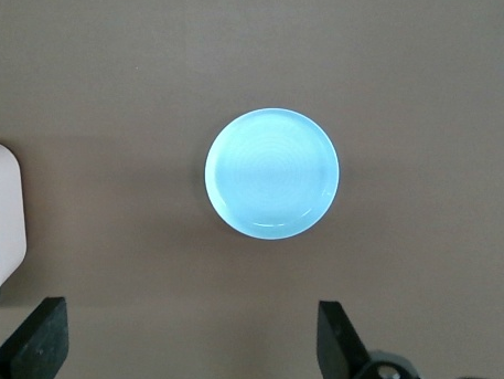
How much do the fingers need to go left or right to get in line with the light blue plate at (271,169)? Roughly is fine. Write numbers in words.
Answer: Eight centimetres right
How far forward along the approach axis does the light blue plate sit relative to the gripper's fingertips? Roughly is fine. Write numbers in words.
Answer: Forty-four centimetres
